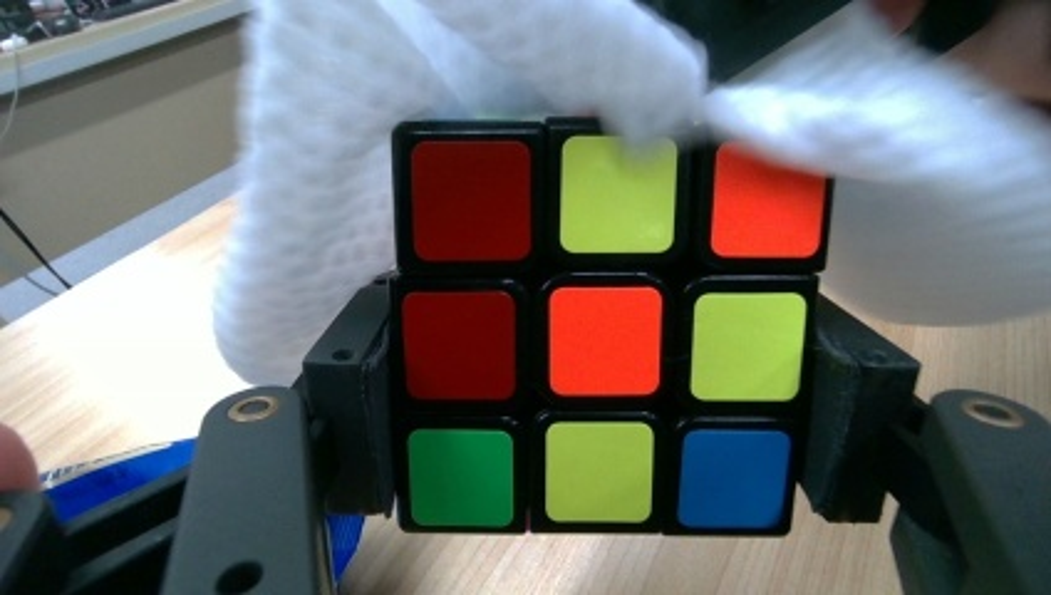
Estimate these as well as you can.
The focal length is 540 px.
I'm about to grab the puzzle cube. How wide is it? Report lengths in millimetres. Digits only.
60
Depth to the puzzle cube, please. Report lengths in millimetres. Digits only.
76
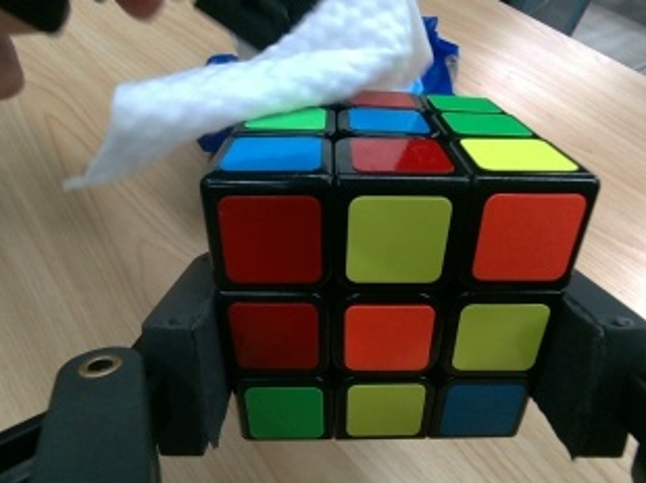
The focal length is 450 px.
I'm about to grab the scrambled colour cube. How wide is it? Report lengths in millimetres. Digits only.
58
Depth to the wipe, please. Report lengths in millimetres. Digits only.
111
